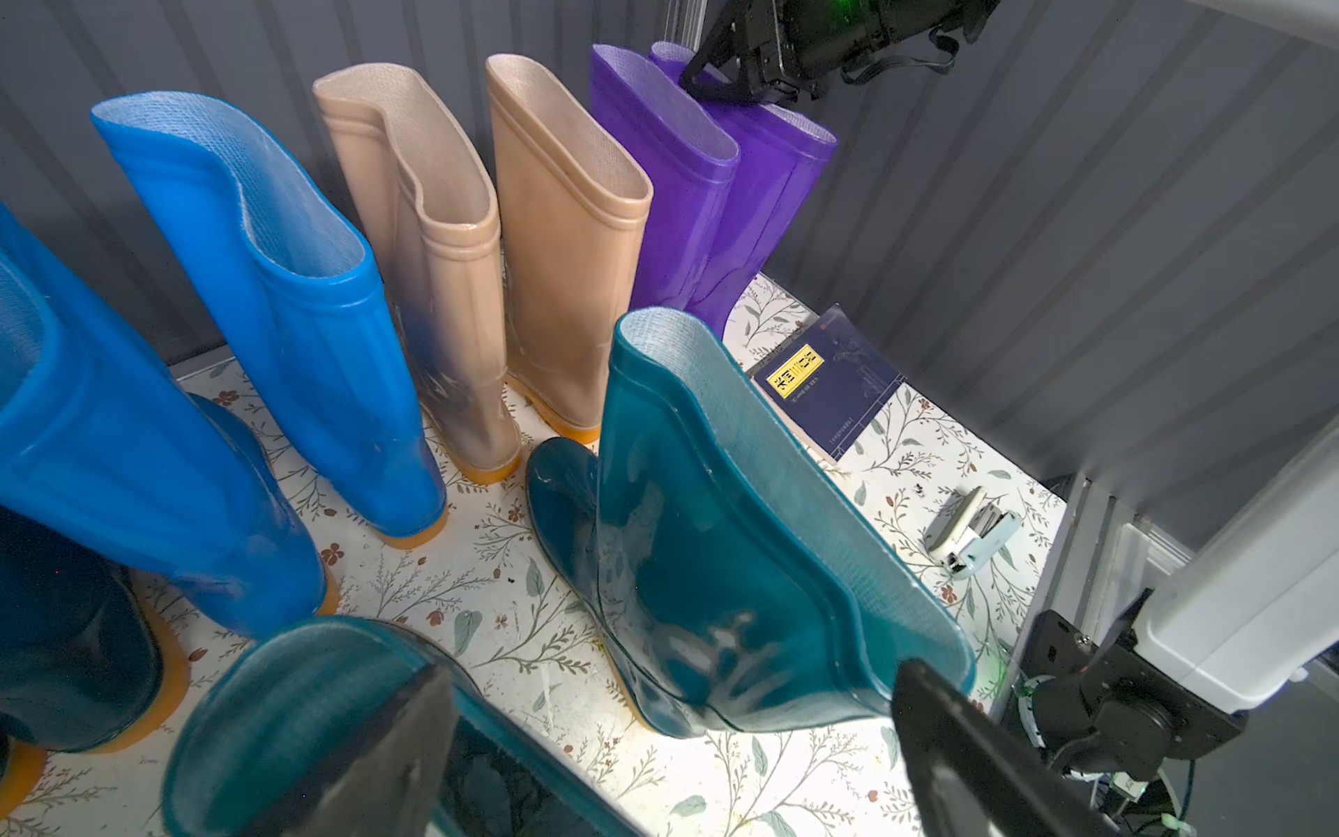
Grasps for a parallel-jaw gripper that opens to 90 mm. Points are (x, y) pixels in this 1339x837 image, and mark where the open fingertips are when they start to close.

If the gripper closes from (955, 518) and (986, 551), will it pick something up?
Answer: No

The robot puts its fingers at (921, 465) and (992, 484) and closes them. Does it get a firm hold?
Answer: No

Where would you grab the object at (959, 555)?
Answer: [[941, 512], [997, 565]]

